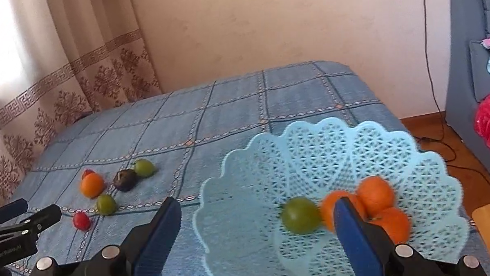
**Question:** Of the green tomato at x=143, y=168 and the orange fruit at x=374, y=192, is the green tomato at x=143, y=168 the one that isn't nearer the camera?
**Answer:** Yes.

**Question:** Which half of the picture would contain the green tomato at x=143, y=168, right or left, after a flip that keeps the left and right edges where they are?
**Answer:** Left.

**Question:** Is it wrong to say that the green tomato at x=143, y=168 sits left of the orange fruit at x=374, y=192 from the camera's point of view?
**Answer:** No.

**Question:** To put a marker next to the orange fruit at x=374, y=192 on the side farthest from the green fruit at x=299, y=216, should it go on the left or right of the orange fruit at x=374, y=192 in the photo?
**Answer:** Right.

